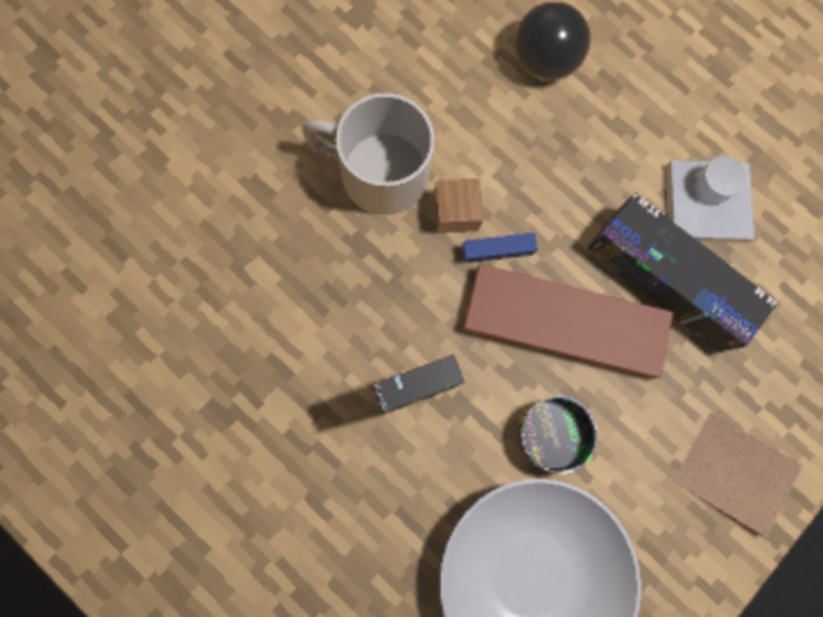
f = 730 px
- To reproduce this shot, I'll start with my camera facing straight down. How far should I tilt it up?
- 9°
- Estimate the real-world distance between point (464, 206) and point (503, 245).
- 5.1cm
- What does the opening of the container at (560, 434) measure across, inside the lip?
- 6.2cm
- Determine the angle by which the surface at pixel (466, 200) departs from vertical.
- 90°
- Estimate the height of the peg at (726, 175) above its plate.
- 3.3cm
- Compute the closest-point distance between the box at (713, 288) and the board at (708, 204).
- 0.8cm
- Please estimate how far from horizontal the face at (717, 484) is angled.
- 9°
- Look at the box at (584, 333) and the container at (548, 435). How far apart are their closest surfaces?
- 3.9cm
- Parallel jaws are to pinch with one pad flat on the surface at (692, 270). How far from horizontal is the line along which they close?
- 90°
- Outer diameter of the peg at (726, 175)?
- 3.8cm
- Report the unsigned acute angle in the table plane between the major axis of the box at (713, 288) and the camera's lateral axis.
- 39°
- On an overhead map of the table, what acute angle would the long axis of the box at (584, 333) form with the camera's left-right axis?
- 14°
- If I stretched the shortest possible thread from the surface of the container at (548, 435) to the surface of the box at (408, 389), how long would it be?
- 6.6cm
